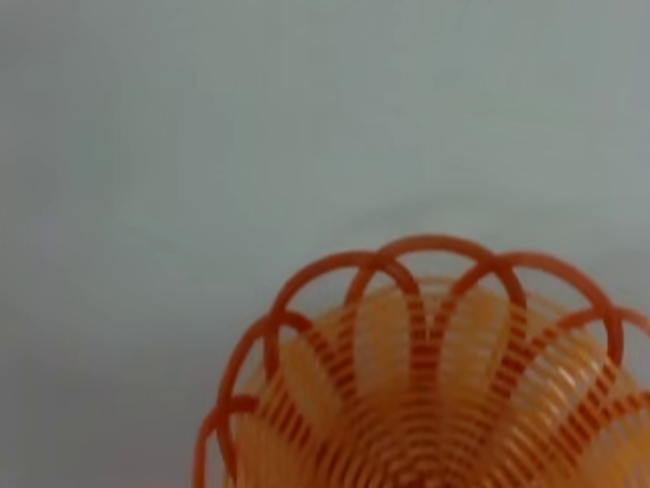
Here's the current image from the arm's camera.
depth to the point at (96, 472): 0.313 m.
dist the point at (96, 472) to the point at (491, 199): 0.136 m.
depth of the point at (408, 132): 0.373 m.
